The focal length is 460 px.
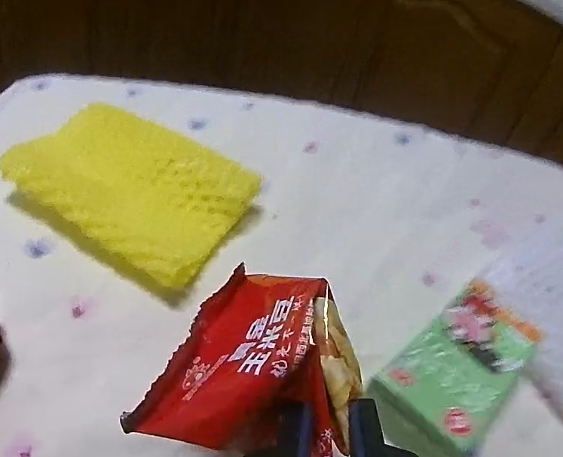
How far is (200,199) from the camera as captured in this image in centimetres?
25.2

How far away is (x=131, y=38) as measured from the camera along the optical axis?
44.21 inches

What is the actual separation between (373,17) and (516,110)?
38.2 cm

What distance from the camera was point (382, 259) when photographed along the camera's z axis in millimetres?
258

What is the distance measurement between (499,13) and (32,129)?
2.642 feet

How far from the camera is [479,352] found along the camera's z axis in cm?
18.6

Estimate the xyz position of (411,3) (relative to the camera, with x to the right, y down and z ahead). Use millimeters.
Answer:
(259, -487, 879)

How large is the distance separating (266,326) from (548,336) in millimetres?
191

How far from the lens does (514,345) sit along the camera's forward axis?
0.191m

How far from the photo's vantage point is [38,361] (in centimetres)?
18.2

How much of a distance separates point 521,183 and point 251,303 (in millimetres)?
297

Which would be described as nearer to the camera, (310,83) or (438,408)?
(438,408)

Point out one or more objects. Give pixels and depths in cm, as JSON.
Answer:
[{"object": "counter", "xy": [386, 193], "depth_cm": 30.2}]

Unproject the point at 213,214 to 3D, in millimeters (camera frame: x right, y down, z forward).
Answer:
(-37, -8, 251)

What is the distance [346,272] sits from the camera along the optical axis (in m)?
0.246

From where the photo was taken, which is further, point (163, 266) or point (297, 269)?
point (297, 269)

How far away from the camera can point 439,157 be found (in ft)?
1.147

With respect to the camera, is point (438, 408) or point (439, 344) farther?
point (439, 344)
